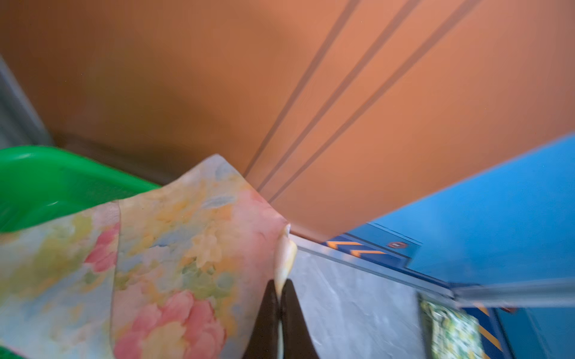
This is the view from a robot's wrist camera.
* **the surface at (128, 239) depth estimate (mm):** 149
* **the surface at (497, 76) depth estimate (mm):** 169
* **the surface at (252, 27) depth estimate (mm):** 170
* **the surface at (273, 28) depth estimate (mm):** 169
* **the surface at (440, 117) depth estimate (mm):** 205
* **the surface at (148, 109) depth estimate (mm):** 265
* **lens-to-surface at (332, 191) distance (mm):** 339
